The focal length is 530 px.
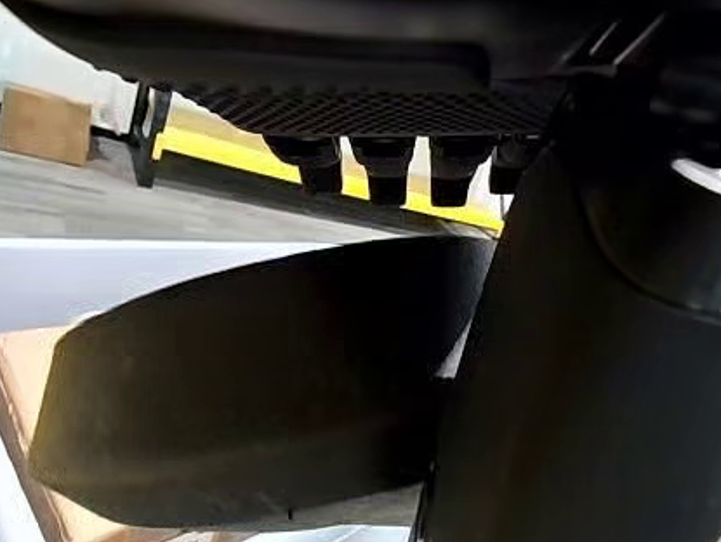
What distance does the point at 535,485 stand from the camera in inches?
2.89

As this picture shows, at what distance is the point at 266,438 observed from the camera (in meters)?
0.117

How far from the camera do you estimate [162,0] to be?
5.5 cm

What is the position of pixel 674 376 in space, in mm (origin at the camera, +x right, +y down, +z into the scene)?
(37, 13, 60)

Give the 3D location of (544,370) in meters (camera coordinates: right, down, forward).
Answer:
(0.024, 0.013, 0.068)

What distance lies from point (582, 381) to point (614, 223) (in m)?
0.021

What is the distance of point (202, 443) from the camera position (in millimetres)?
124

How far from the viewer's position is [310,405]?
0.372 feet

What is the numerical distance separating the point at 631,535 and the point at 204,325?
9.7cm

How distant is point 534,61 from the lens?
5.8 centimetres

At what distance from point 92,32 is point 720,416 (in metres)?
0.085

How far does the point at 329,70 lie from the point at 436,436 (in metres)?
0.064

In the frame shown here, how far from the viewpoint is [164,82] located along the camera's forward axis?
68 millimetres

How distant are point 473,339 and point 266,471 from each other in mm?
60

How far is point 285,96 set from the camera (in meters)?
0.073

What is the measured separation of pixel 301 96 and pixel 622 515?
2.87 inches

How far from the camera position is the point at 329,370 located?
4.46 inches

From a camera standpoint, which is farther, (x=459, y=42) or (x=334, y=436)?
(x=334, y=436)

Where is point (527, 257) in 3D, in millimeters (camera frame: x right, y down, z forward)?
(23, -2, 69)

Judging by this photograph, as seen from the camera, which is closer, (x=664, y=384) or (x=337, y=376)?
(x=664, y=384)

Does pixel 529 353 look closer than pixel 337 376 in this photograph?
Yes
